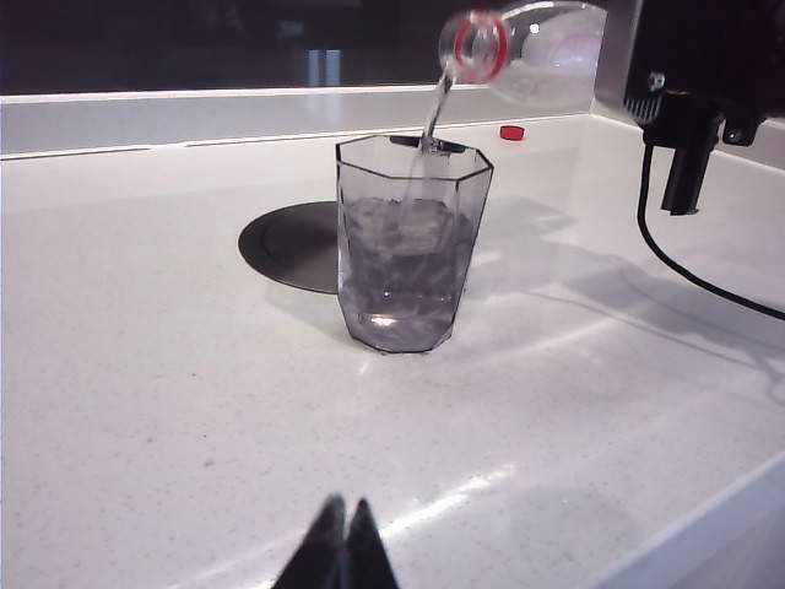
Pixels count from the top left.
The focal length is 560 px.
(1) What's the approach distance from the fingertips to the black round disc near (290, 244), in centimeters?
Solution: That'd be 31.5 centimeters.
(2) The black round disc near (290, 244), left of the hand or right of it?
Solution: From what I can see, left.
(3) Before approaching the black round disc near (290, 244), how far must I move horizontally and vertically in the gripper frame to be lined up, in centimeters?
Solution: Shift 7.8 centimeters left and 8.8 centimeters down.
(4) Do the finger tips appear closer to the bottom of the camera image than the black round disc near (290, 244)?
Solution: Yes.
